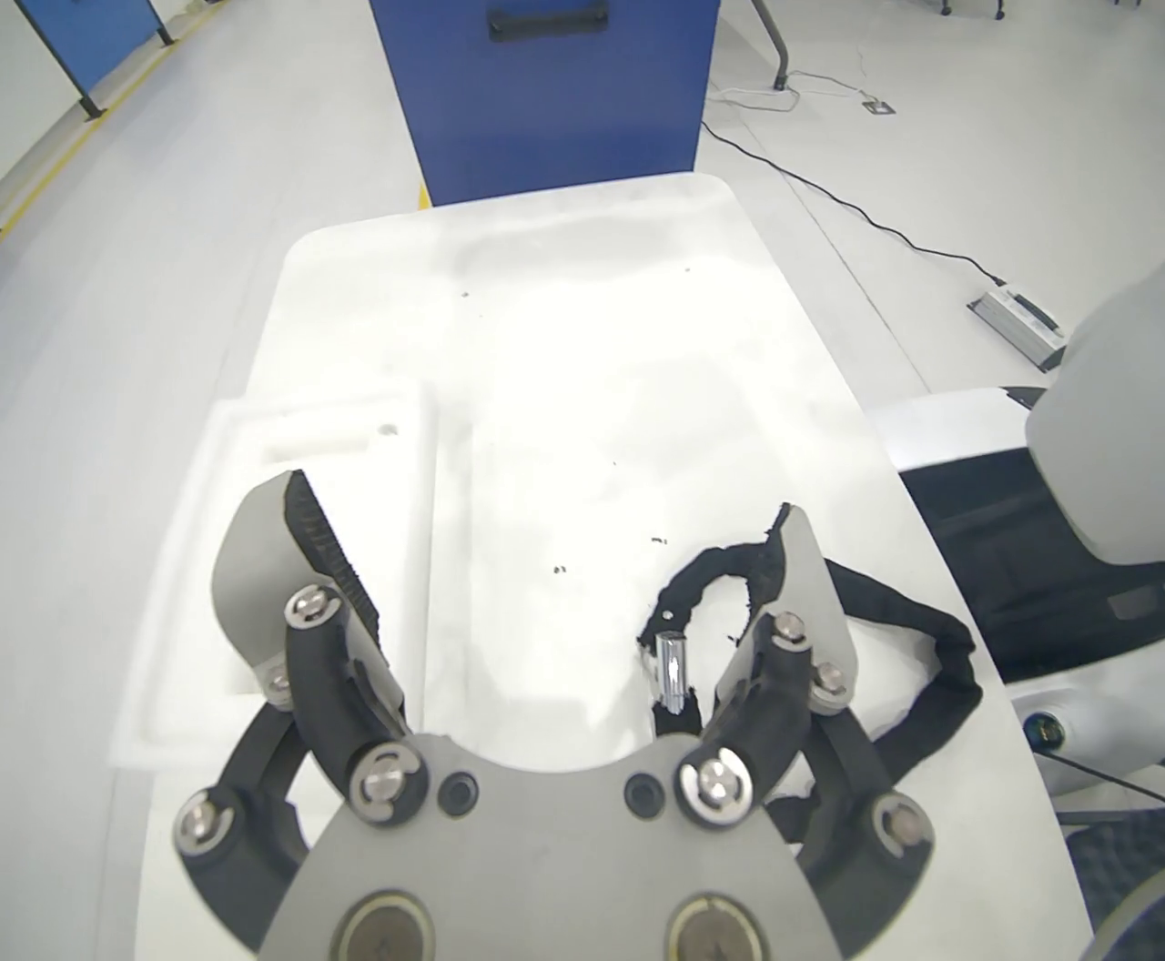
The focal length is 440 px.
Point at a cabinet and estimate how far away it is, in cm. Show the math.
Location: (546, 102)
Endpoints: (400, 103), (704, 103)
Size in pixels = 704 - 400 = 304 px
Real size ≈ 40.2 cm
Distance = focal length · real size / size in pixels = 440 · 40.2 / 304 = 58.2 cm
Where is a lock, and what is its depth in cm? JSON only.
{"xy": [950, 678], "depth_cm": 26.2}
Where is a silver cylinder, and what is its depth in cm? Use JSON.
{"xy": [670, 671], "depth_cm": 26.3}
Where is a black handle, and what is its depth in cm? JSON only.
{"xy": [546, 22], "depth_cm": 46.7}
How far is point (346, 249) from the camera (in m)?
0.559
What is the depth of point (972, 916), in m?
0.214
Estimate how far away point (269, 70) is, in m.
2.451
